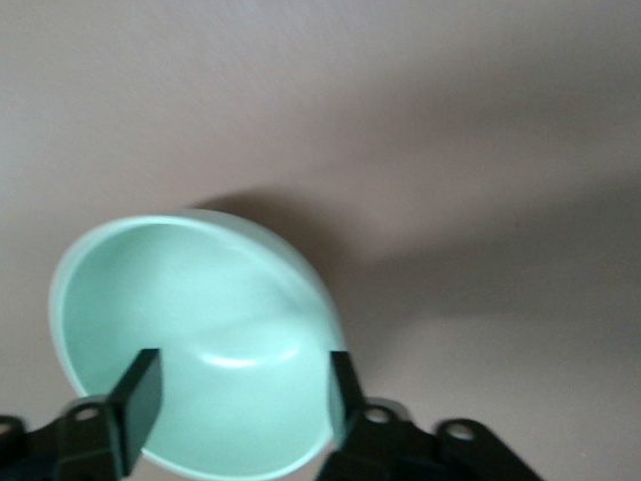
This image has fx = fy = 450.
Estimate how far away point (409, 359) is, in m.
0.223
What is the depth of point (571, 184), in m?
0.178
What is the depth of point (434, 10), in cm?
17.2
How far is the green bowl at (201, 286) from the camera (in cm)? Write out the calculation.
True size ≈ 13.3 cm
Opposite edges: (55, 346), (343, 346)
Size in the image = 343 - 55 = 288 px
Depth = focal length * true size / size in the image = 450 * 13.3 / 288 = 20.8 cm
